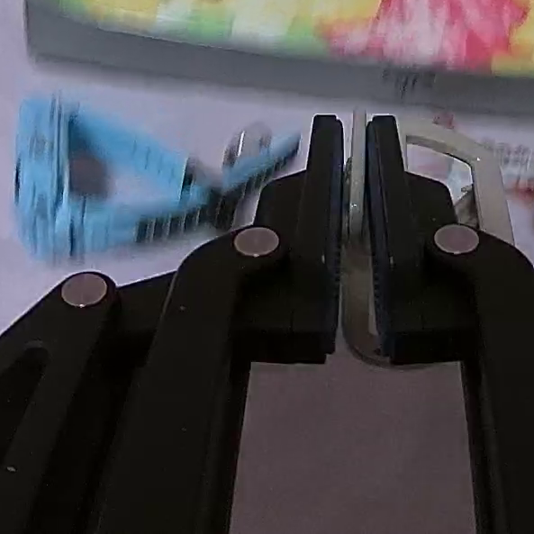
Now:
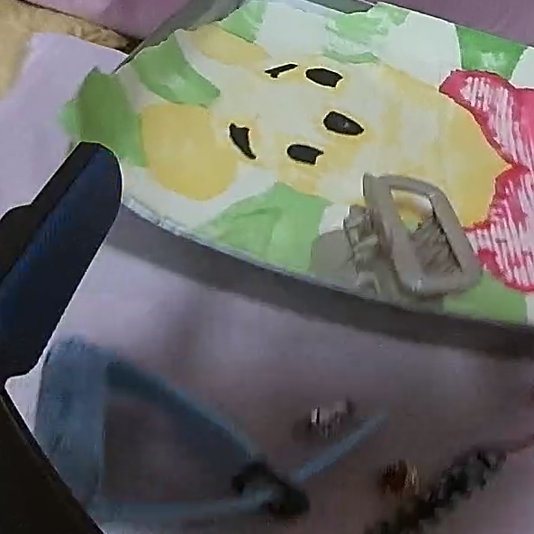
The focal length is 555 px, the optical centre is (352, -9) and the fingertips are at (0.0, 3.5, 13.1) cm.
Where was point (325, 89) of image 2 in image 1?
out of view
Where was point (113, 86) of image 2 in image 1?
out of view
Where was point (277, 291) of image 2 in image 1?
[200, 69]
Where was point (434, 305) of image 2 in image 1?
[328, 57]
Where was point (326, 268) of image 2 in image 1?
[237, 48]
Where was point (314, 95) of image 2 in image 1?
out of view
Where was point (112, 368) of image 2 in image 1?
[71, 121]
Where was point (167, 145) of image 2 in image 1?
out of view
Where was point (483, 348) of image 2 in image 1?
[376, 98]
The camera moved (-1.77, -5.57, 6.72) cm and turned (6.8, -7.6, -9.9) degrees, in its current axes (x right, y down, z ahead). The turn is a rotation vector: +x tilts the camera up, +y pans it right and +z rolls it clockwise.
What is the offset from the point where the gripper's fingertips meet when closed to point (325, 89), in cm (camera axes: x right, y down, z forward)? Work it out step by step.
Match in image 1: out of view, so can't triangulate
Depth by eye ~ 33.5 cm
Right of the camera = (x - centre x) * depth / focal length = (325 - 352) * 33.5 / 555 = -1.6 cm
Down from the camera = (y - centre y) * depth / focal length = (89 - (-9)) * 33.5 / 555 = 5.9 cm
From the fingertips = (right, down, depth) - fingertips = (-1.6, 5.9, 33.5) - (0.0, 3.5, 13.1) = (-1.6, 2.4, 20.4) cm
Would closing now pinch that exact spot? no
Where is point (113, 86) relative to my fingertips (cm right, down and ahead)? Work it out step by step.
Match in image 1: out of view, so can't triangulate
Depth by eye ~ 21.8 cm
Right of the camera ~ -10.2 cm
Down from the camera ~ 4.0 cm
From the fingertips = (right, down, depth) - fingertips = (-10.2, 4.0, 21.8) - (0.0, 3.5, 13.1) = (-10.2, 0.5, 8.7) cm
Would closing now pinch that exact spot? no
